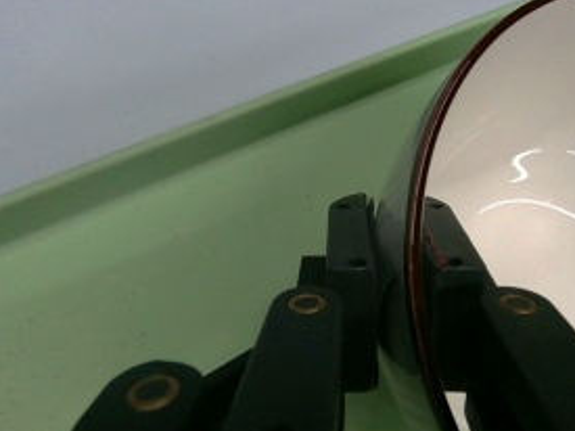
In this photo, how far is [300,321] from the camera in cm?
7.0

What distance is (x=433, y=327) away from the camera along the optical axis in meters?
0.076

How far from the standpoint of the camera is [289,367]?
0.061 meters

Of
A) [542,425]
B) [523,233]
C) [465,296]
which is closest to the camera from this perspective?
[542,425]

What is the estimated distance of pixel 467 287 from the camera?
74mm

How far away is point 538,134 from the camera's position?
0.512 feet

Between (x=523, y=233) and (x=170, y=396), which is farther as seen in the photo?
(x=523, y=233)

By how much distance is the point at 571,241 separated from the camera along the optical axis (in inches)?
6.46

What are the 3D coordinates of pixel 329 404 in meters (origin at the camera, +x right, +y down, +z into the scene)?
(0.005, 0.023, 0.054)

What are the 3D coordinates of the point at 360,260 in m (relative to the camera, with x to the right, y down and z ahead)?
(0.014, 0.008, 0.084)

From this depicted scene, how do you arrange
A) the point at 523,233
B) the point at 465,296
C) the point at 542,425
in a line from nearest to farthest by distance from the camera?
1. the point at 542,425
2. the point at 465,296
3. the point at 523,233

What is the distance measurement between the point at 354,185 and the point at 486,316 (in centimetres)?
11.5

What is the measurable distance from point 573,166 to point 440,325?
125mm

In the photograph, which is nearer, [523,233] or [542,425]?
[542,425]

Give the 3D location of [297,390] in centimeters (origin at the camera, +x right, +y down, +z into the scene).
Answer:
(0.1, 2.2, 5.7)

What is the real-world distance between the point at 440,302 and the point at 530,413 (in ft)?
0.079

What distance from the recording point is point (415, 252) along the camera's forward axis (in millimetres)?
82

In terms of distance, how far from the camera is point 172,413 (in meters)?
0.057

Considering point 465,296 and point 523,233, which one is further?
point 523,233

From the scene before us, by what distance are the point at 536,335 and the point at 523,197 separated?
0.392 ft

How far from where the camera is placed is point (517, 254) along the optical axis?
16.4 centimetres

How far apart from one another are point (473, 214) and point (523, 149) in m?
0.030

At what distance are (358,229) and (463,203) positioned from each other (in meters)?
0.083
